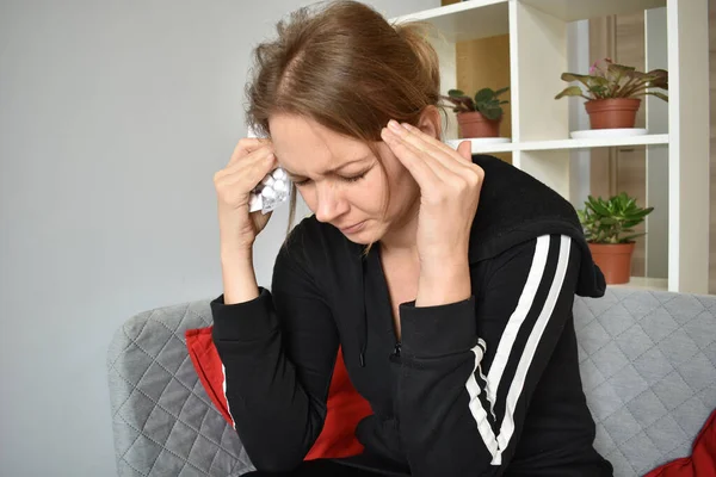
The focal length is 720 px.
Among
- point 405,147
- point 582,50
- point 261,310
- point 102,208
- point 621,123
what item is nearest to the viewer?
point 405,147

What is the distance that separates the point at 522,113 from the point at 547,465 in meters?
1.11

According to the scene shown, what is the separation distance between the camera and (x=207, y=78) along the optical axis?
5.77ft

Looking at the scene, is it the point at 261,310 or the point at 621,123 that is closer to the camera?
the point at 261,310

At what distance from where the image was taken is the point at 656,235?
3.21 meters

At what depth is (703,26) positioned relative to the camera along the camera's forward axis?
179 cm

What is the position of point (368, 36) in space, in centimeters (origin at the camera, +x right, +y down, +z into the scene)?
(1, -28, 99)

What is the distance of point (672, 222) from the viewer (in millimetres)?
1655

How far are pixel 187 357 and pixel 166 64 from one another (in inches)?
26.7

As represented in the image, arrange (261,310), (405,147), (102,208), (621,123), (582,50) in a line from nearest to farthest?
(405,147)
(261,310)
(102,208)
(621,123)
(582,50)

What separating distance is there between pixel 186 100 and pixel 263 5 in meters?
0.41

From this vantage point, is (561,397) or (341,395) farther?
(341,395)

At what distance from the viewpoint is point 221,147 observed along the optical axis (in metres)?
1.80

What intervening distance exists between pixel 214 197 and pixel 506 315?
991 millimetres

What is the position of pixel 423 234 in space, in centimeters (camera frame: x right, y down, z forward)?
(9, -1, 97)

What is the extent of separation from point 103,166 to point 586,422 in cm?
109

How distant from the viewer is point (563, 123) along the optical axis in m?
2.20

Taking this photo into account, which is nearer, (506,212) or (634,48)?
(506,212)

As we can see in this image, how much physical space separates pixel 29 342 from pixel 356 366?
2.22 feet

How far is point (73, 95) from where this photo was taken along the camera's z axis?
4.83ft

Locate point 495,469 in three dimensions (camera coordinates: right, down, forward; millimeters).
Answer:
(188, 315, 976)

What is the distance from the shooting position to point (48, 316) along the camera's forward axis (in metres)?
1.45

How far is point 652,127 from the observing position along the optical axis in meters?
3.21
